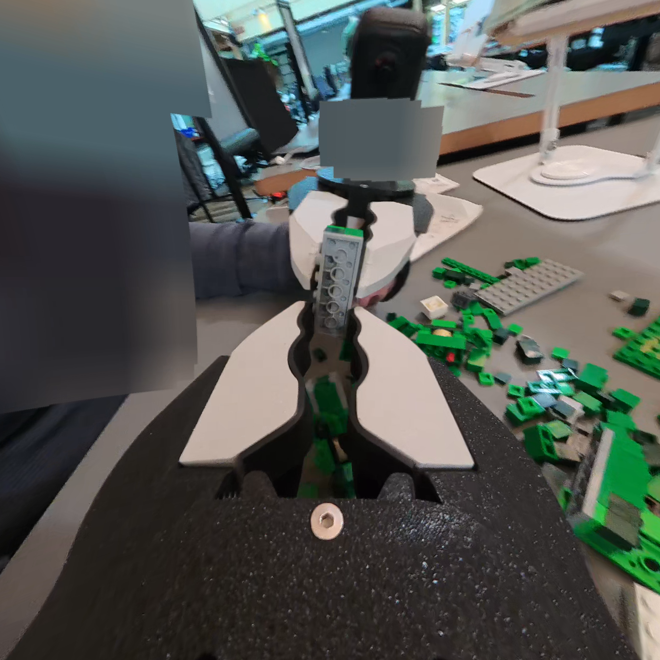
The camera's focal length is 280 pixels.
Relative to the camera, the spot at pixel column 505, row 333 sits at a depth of 202 millimeters.
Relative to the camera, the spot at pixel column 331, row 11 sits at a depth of 4501 millimeters.
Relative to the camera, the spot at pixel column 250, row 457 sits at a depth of 64 millimeters.
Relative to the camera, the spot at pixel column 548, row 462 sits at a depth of 139 millimeters.
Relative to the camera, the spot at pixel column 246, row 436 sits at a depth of 68 millimeters.
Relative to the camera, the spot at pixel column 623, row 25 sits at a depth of 1722 millimeters.
